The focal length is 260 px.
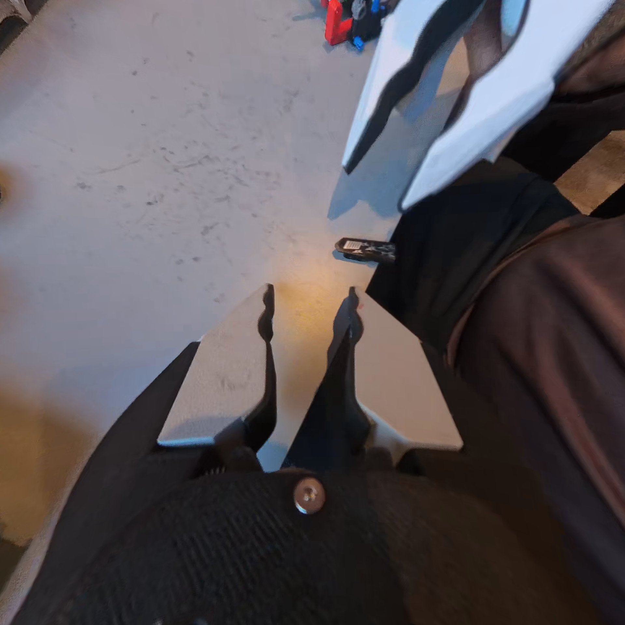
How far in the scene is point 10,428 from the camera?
0.13 m

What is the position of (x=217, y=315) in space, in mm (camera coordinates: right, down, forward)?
(-55, 2, 152)

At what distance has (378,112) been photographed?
4.98 inches

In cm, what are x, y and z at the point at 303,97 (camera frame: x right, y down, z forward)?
(-0.7, -15.8, 19.3)

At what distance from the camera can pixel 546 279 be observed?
0.20 m

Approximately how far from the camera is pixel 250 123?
184 millimetres

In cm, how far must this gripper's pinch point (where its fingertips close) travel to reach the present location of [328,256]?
2.7

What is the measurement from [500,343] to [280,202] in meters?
0.19

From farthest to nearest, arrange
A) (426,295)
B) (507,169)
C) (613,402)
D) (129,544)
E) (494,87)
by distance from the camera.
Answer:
1. (507,169)
2. (426,295)
3. (613,402)
4. (494,87)
5. (129,544)

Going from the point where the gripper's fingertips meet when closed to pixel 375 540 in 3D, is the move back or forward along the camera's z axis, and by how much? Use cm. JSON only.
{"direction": "back", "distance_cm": 10.8}

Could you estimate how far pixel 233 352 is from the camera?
8.9 cm

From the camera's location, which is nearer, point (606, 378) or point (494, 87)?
point (494, 87)

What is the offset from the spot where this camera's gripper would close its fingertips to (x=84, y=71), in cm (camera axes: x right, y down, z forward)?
(-15.6, -15.0, 2.7)

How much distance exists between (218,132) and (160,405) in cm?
18.5

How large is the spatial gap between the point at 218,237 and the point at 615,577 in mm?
295

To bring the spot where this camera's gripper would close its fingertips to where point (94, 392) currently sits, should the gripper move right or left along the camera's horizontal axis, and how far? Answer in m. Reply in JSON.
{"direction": "left", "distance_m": 0.114}

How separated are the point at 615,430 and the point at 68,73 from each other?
1.310ft

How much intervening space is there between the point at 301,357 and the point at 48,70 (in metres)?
0.26

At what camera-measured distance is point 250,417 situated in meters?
0.07

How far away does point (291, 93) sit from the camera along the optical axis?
7.58 inches

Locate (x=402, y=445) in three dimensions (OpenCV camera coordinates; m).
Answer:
(0.021, 0.032, 0.062)

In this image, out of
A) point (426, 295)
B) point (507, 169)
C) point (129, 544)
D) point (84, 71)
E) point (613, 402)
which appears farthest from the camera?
point (507, 169)

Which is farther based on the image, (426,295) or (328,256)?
(426,295)

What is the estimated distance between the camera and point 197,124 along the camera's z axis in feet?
0.59

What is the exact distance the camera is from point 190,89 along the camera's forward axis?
0.18 m

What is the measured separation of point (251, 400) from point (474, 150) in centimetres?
13.3

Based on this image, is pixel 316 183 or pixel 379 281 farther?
pixel 379 281
